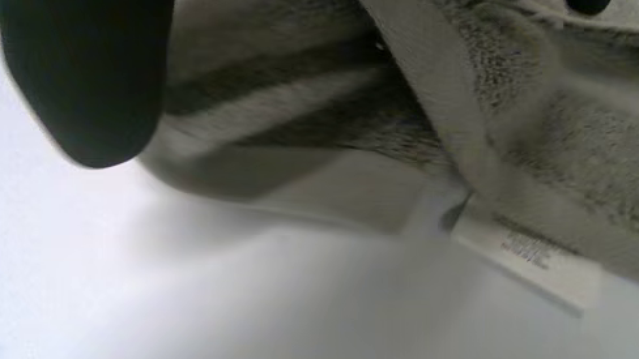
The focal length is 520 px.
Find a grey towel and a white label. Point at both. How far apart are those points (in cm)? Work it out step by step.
Grey towel: pixel (603, 133), depth: about 16.6 cm
White label: pixel (567, 277), depth: about 16.3 cm
Difference across the image: about 4.7 cm
Depth difference = 16.6 - 16.3 = 0.3 cm
Straight-line distance = sqrt(difference across the image^2 + depth difference^2) = sqrt(4.7^2 + 0.3^2) = 4.7 cm
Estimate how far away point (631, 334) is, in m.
0.154
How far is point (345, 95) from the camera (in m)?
0.160
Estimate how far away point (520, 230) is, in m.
0.160
